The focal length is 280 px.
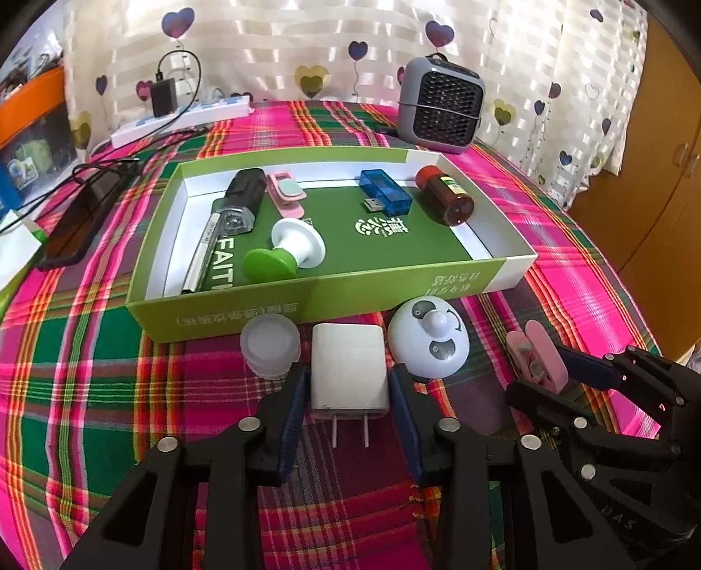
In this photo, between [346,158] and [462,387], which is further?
[346,158]

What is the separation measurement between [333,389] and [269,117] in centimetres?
42.5

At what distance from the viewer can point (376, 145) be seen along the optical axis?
1.045 feet

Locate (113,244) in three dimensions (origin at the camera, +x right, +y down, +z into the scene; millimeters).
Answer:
(-188, -35, 160)

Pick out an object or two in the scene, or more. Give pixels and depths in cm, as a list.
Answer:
- grey heater (440,111): 29.2 cm
- white plug-in charger (348,368): 11.1 cm
- green box (302,301): 12.4 cm
- white dome gadget (427,343): 12.5 cm
- blue USB stick (385,196): 20.6 cm
- brown bottle (445,200): 20.0 cm

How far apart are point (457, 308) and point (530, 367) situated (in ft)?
0.195

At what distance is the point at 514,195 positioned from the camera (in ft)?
0.980

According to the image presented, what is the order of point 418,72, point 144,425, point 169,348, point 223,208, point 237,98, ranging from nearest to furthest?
1. point 144,425
2. point 169,348
3. point 223,208
4. point 418,72
5. point 237,98

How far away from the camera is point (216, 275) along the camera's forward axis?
15.1 cm

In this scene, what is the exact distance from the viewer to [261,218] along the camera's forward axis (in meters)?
0.189

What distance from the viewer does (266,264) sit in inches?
5.10

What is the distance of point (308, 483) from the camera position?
92mm

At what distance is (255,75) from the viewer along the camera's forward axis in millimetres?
393

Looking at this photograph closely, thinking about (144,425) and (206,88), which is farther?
(206,88)

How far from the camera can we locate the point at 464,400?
0.125 meters

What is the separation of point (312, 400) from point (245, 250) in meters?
0.108

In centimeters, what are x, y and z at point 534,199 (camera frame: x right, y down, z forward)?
(25.3, -12.2, 31.0)
